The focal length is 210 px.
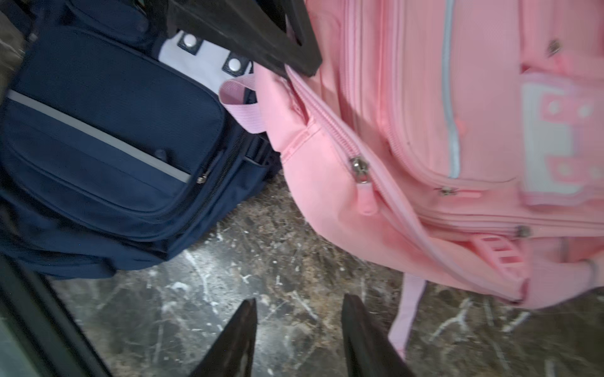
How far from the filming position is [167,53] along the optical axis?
25.2cm

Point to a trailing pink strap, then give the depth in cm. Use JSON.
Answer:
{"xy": [404, 313], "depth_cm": 26.3}

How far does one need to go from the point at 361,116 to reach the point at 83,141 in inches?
11.87

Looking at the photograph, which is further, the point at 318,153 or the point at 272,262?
the point at 272,262

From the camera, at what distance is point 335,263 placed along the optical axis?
0.884 ft

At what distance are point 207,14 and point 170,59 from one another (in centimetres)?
18.6

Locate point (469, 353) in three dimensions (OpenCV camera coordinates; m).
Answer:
(0.208, 0.189, 0.259)

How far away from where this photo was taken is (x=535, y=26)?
8.13 inches

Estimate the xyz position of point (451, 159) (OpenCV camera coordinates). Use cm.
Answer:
(11.4, -2.0, 16.0)

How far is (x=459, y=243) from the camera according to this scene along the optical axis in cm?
18.5

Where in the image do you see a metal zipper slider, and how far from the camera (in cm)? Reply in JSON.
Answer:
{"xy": [360, 164], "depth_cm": 12.7}

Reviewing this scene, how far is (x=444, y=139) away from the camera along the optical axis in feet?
0.522

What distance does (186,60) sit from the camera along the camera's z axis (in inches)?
9.90

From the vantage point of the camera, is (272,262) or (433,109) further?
(272,262)

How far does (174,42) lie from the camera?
25.2 centimetres

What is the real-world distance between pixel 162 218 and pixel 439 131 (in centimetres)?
28.0

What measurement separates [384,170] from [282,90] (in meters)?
0.077

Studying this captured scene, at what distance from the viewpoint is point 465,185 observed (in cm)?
16.6

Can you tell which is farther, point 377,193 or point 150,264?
point 150,264
